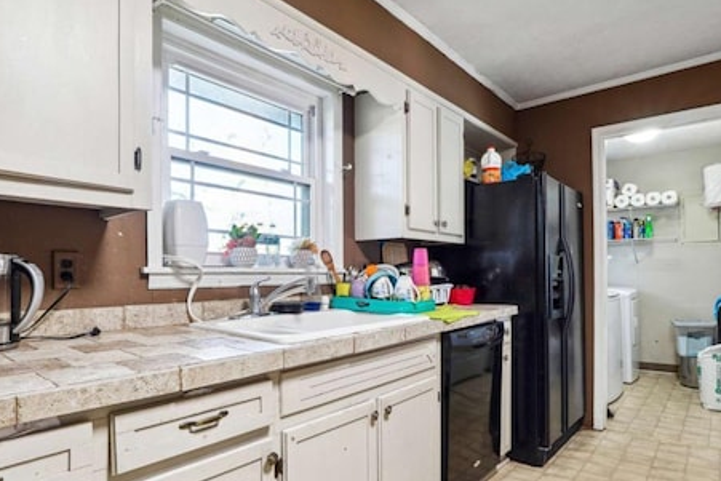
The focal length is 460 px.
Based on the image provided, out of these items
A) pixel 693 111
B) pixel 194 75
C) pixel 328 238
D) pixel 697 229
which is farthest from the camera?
pixel 697 229

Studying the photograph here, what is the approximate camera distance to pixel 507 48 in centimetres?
293

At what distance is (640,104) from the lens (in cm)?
328

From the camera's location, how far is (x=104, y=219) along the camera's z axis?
1500 mm

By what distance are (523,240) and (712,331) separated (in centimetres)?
331

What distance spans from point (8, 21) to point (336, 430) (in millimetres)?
1359

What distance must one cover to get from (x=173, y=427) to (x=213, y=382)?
0.12 meters

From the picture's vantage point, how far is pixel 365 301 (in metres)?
2.06

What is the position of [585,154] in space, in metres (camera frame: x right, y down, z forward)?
(1.64, -0.62, 3.45)

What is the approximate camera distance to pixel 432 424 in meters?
1.87

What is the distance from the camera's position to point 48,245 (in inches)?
53.9

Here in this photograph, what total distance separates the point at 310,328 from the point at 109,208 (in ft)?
2.90

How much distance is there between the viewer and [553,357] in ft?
8.96

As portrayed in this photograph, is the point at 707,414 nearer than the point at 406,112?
No

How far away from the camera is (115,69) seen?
49.7 inches

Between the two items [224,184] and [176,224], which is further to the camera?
[224,184]

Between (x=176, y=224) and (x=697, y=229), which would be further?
(x=697, y=229)

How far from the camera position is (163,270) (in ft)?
5.34

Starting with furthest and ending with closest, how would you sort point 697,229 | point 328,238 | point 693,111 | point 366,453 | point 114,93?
point 697,229 → point 693,111 → point 328,238 → point 366,453 → point 114,93

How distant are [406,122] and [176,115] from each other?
3.70 feet

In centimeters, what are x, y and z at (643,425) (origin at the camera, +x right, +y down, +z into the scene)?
(206, 136, 330)

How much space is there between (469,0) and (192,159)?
5.25ft

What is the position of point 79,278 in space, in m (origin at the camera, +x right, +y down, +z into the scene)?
(-0.89, 0.12, 1.43)
